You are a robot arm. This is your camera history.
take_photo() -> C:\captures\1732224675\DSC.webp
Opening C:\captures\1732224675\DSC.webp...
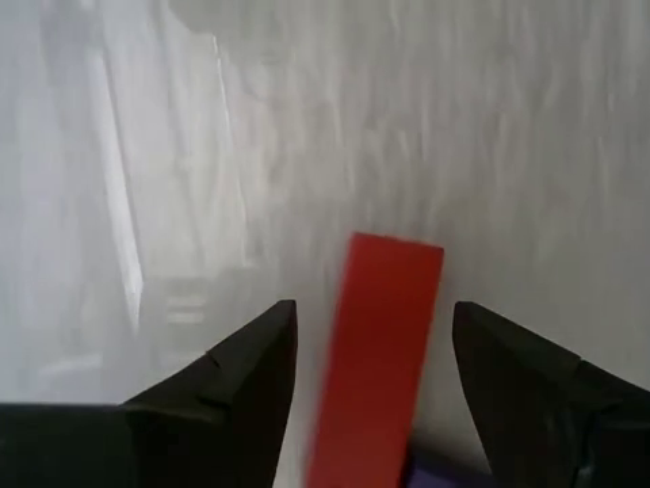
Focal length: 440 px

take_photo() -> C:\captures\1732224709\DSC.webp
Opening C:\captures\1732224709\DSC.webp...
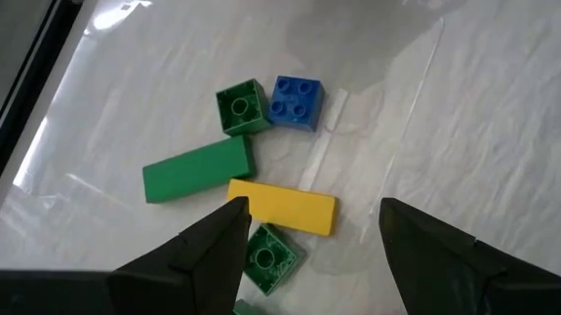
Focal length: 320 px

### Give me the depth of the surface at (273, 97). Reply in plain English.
The surface at (273, 97) sits about 8.8 inches away.

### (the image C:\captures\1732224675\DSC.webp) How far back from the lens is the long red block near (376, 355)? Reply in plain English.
Estimated at 4.4 inches.

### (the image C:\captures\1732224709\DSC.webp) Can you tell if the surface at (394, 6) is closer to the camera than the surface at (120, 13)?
Yes

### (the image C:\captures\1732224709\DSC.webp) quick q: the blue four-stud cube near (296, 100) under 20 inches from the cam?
Yes

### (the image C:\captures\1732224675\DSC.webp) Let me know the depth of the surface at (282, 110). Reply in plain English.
Looks like 5.1 inches.

